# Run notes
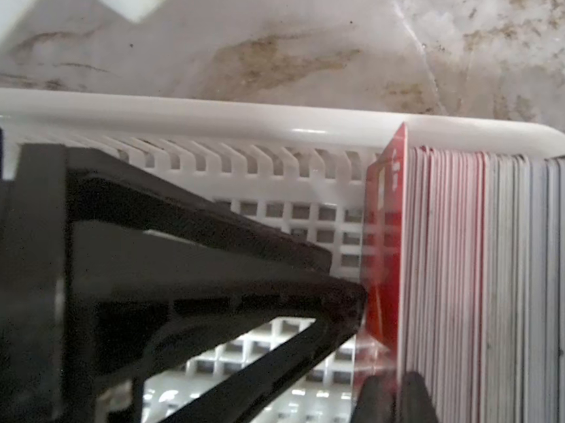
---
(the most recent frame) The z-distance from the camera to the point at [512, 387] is 9.4 centimeters.
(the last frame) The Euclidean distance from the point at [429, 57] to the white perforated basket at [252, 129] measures 7.4 centimeters.
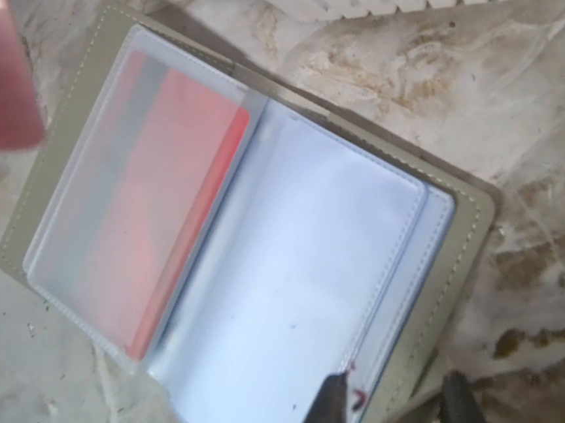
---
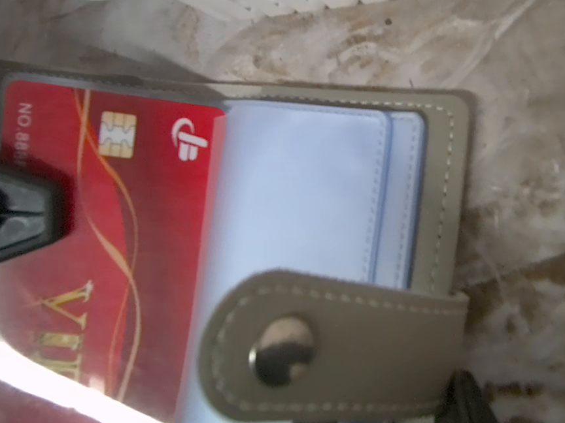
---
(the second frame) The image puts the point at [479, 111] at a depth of 11.5 centimeters.
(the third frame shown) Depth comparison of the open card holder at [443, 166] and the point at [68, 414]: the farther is the point at [68, 414].
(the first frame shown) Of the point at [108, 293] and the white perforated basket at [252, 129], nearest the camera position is the point at [108, 293].
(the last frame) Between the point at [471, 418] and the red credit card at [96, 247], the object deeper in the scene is the red credit card at [96, 247].
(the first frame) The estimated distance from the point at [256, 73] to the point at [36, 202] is 9.2 centimeters.
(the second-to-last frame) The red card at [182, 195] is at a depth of 16.3 centimeters.
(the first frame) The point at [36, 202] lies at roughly 10.1 centimeters from the camera.
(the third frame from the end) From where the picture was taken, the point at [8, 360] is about 7.7 centimeters away.
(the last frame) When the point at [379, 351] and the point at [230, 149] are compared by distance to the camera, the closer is the point at [379, 351].
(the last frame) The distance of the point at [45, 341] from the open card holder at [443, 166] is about 11.4 centimeters.
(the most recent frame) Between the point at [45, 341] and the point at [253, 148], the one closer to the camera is the point at [253, 148].
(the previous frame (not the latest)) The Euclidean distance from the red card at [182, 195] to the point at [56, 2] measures 12.9 centimeters.
